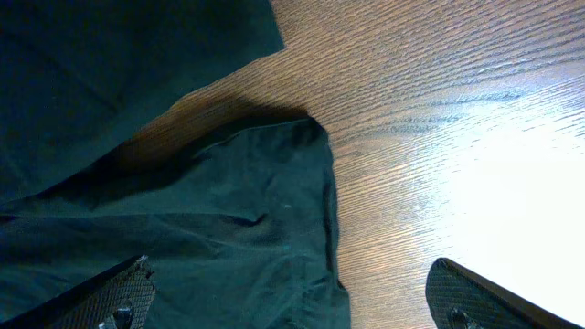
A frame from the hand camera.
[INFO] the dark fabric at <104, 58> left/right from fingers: 11.7 centimetres to the left
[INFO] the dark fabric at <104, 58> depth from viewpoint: 18.5 centimetres
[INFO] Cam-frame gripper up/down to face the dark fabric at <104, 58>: up
